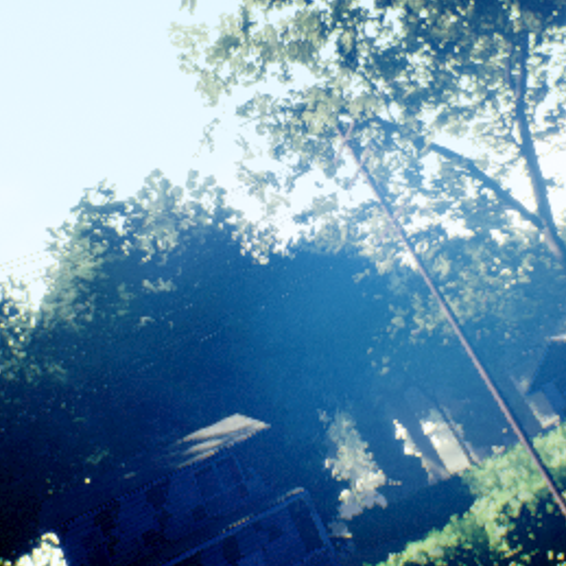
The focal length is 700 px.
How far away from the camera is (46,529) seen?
32929mm

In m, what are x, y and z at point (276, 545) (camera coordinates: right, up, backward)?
(-0.28, -12.25, -35.55)

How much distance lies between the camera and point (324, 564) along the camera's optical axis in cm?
3302

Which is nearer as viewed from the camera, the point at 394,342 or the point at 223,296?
the point at 223,296

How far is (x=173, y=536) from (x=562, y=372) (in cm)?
2615

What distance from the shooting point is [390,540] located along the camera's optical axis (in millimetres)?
57470

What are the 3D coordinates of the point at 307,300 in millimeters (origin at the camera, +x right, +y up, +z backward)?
(2156, -1234, -62253)

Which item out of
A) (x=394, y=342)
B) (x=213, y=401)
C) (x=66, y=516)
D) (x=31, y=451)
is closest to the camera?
(x=66, y=516)

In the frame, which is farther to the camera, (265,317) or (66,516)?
(265,317)

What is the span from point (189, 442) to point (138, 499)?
524 cm

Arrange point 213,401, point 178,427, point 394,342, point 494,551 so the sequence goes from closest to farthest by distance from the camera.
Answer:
1. point 494,551
2. point 213,401
3. point 178,427
4. point 394,342

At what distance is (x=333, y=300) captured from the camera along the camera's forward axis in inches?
2250

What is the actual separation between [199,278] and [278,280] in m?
6.75

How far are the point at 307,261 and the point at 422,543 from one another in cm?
4204

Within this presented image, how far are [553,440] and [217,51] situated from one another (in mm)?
23566

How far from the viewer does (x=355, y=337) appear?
59885 millimetres

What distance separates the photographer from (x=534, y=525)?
60.1ft

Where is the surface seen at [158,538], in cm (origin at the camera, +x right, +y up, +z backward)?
(-579, -1167, -3479)

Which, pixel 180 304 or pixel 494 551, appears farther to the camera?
pixel 180 304

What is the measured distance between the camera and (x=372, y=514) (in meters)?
59.3

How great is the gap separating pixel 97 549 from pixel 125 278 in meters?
28.7

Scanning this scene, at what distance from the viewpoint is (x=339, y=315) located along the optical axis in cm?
5752

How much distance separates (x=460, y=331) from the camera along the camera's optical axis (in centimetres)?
1648
